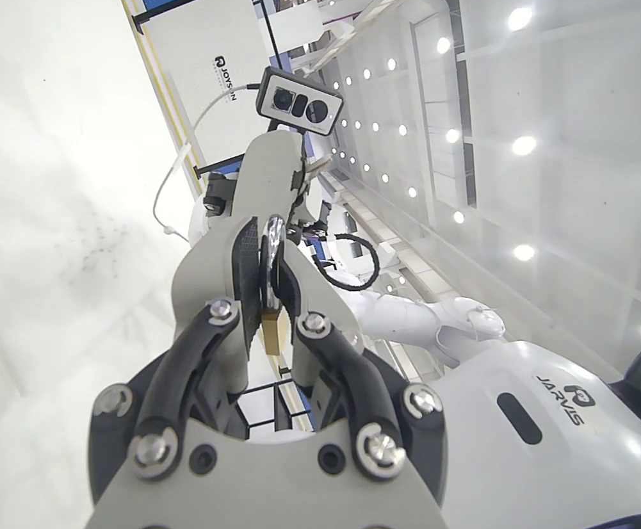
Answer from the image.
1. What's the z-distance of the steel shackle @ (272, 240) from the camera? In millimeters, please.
It's 124 mm away.
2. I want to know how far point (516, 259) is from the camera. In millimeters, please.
It's about 5067 mm away.
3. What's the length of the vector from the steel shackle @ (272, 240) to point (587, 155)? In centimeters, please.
My estimate is 484.9 cm.
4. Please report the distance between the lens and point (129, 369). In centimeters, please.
It's roughly 30.9 cm from the lens.
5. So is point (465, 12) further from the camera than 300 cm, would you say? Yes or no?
yes
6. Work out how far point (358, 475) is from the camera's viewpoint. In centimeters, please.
Roughly 6.1 cm from the viewpoint.
